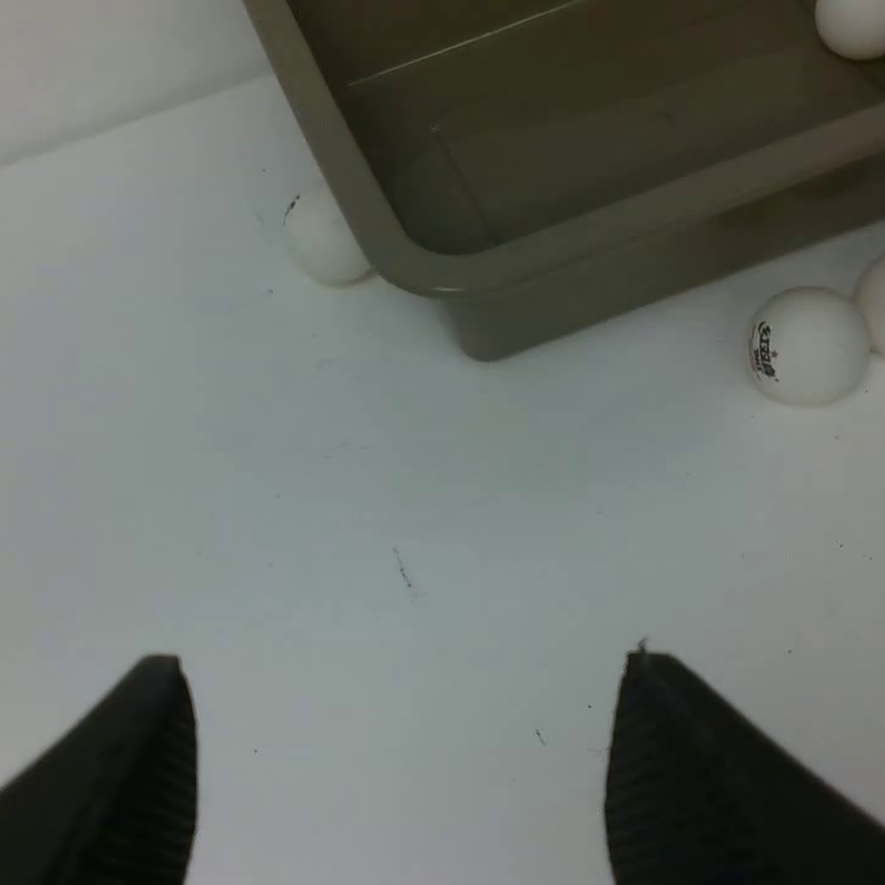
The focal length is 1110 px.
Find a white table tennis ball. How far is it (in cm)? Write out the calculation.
Pixel: (810, 330)
Opposite edges: (809, 288), (809, 405)
Size in the image = 405 - 288 = 117 px
Real size: about 4.0 cm
Depth = focal length * real size / size in the image = 1110 * 4.0 / 117 = 37.9 cm
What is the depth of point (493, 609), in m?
0.37
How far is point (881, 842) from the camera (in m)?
0.08
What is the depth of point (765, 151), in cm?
33.7
